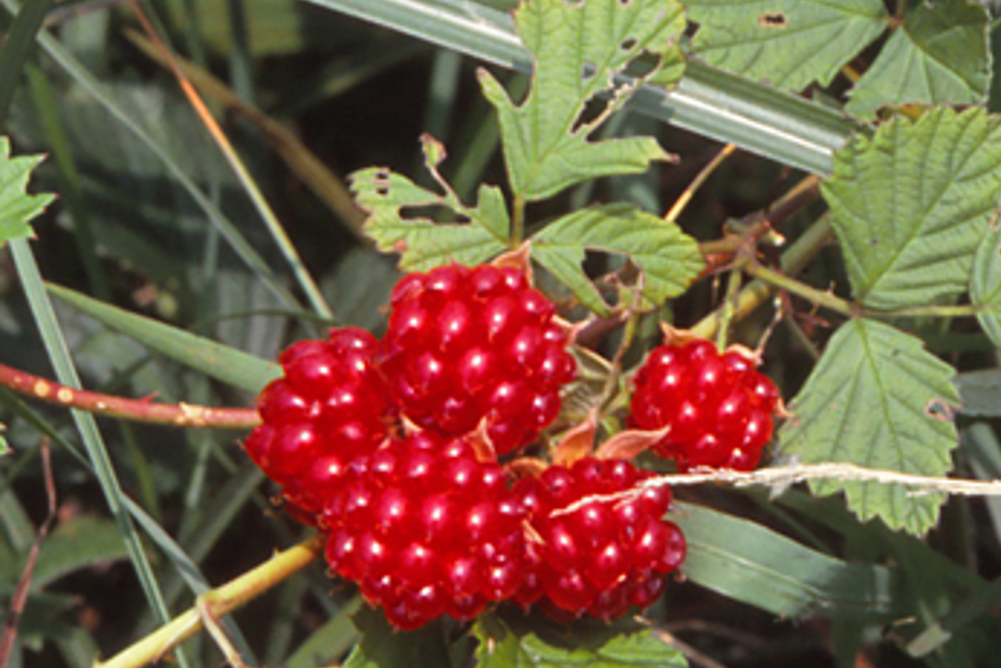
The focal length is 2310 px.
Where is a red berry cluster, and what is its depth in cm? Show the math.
Location: (444, 458)
Endpoints: (293, 348), (652, 597)
Size in the image = sqrt((652 - 293)**2 + (597 - 348)**2) = 437 px
Actual size ~ 2.9 cm
Depth = focal length * actual size / size in the image = 2310 * 2.9 / 437 = 15.3 cm
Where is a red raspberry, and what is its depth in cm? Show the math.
Location: (426, 530)
Endpoints: (328, 501), (525, 562)
Size in the image = sqrt((525 - 328)**2 + (562 - 501)**2) = 206 px
Actual size ~ 1.3 cm
Depth = focal length * actual size / size in the image = 2310 * 1.3 / 206 = 14.6 cm
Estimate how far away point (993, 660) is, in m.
0.20
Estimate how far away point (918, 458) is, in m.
0.16
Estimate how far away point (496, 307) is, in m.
0.15
